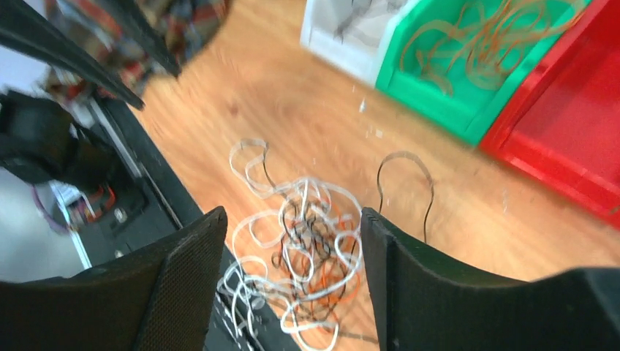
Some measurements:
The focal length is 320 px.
Determine which is closer to the fingertips between the cloth seen at (183,20) and the white bin seen at (352,47).
A. the cloth
B. the white bin
Answer: B
